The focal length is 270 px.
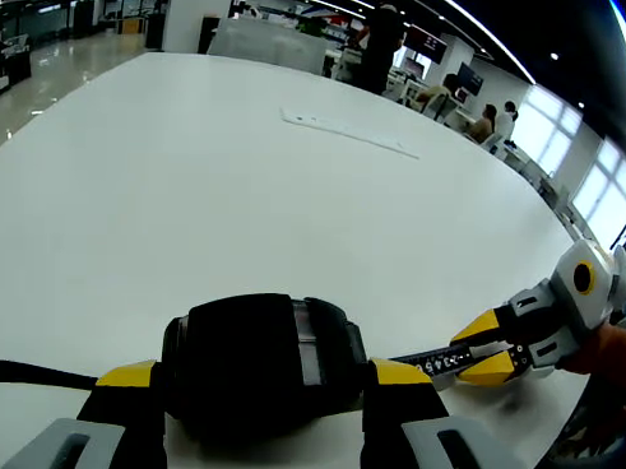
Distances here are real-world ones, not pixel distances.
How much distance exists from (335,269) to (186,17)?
5566 mm

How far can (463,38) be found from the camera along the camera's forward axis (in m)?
4.300

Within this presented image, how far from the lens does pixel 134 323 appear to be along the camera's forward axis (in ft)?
0.444

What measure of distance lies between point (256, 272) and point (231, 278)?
2.1cm

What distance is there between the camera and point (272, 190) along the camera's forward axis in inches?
10.93

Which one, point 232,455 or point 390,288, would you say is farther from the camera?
point 390,288

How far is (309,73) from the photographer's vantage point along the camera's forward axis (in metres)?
0.882

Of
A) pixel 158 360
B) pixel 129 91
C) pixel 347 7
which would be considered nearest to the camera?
pixel 158 360

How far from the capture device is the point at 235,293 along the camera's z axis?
0.590 ft

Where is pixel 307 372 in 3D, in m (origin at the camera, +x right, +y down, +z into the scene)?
(-0.001, 0.041, 0.074)

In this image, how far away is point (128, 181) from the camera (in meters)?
0.215

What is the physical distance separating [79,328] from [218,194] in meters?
0.173

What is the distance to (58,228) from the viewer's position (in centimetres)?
14.9

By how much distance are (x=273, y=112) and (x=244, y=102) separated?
0.062m

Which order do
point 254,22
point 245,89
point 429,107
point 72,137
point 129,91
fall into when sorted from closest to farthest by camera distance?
point 72,137, point 129,91, point 245,89, point 254,22, point 429,107

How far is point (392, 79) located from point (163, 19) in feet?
13.683

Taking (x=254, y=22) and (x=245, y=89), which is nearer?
(x=245, y=89)

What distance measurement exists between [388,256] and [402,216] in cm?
8.8

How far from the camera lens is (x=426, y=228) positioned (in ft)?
1.097

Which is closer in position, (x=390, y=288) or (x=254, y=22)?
(x=390, y=288)

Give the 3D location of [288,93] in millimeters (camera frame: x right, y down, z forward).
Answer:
(-49, -329, 571)

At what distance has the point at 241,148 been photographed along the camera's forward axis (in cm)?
32.1

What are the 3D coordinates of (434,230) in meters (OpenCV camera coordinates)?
(0.163, -0.005, 0.339)
